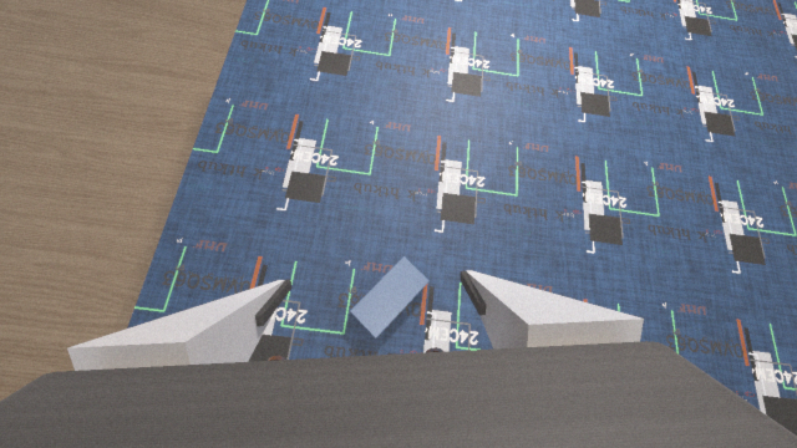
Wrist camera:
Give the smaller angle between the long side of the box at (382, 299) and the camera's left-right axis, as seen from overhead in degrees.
46

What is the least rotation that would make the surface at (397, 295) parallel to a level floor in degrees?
0

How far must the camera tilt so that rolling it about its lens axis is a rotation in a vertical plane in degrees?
73

